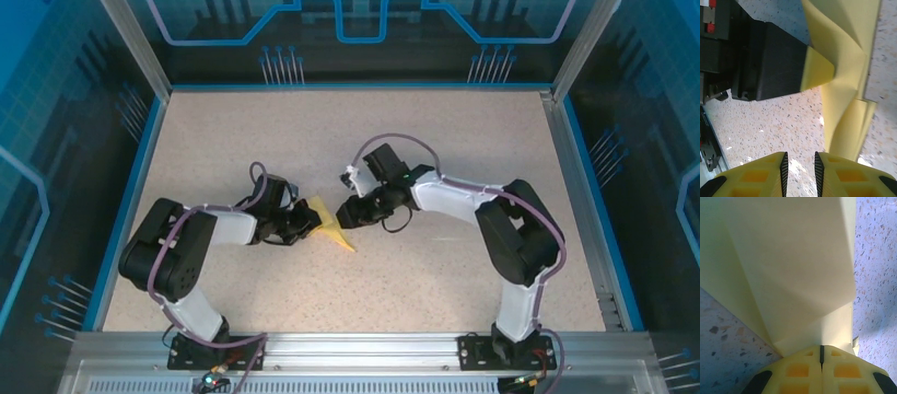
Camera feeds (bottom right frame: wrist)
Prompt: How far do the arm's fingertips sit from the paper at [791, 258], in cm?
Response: 5.9cm

